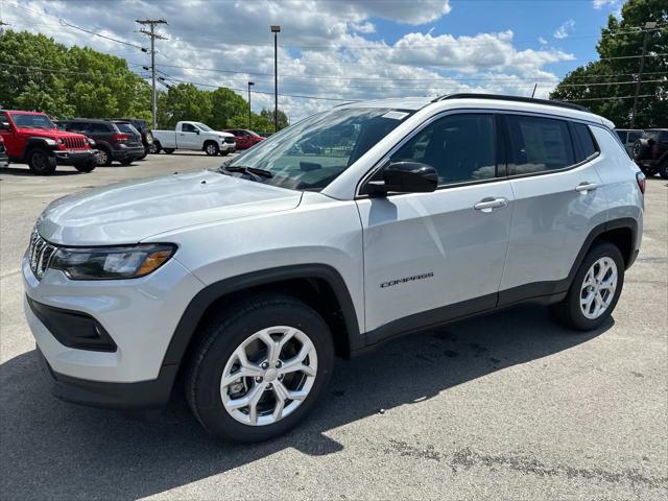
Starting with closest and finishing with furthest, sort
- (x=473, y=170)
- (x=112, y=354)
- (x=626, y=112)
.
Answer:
(x=112, y=354)
(x=473, y=170)
(x=626, y=112)

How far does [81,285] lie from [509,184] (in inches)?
103

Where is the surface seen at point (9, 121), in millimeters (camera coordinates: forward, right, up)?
(16453, -10408, 4140)

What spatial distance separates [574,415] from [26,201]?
10.7 metres

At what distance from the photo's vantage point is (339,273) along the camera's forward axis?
2650mm

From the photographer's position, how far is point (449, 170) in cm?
318

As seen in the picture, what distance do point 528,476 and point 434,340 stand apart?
160 centimetres

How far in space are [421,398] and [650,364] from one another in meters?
1.81

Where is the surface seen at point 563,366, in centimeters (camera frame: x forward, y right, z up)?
(363, 162, -82)

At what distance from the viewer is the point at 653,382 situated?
343 centimetres

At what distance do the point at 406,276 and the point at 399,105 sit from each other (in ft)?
3.76

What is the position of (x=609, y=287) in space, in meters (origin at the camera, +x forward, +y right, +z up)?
(4.25, 2.28, -0.31)

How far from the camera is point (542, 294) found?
12.3 feet

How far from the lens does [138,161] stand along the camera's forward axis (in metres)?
25.4

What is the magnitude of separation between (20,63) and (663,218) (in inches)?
2586

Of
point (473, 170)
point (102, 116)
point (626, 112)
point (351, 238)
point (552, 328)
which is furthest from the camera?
point (102, 116)

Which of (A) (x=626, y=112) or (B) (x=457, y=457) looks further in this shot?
(A) (x=626, y=112)

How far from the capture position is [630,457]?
8.70ft

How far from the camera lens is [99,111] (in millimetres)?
62906

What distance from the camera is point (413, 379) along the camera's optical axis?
3.42 meters

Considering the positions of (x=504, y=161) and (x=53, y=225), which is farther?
(x=504, y=161)

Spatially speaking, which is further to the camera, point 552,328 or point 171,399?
point 552,328

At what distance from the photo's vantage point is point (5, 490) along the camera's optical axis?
7.52ft
